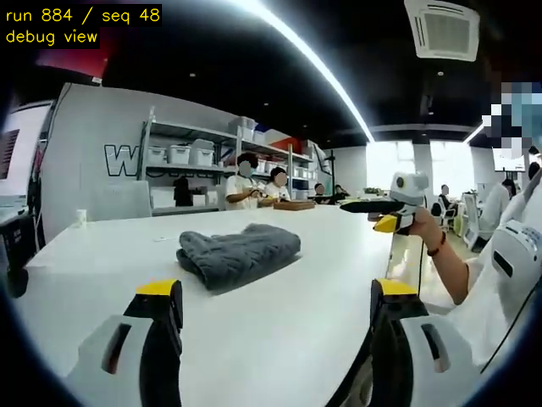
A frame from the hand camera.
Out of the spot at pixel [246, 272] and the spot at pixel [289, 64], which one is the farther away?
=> That's the spot at pixel [289, 64].
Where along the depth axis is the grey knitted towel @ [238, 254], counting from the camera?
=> It's 28.9 cm away.
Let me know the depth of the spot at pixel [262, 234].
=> Approximately 38.4 cm.
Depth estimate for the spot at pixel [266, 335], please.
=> Approximately 15.5 cm.
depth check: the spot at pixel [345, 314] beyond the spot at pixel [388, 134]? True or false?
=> False.
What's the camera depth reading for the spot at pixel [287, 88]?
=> The camera is 273.0 cm from the spot at pixel [287, 88].
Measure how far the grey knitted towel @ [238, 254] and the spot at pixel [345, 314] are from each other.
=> roughly 19.3 cm
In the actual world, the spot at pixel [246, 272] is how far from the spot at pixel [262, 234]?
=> Roughly 11.8 cm in a straight line.
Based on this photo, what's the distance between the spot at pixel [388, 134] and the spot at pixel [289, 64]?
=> The distance is about 414.2 cm.
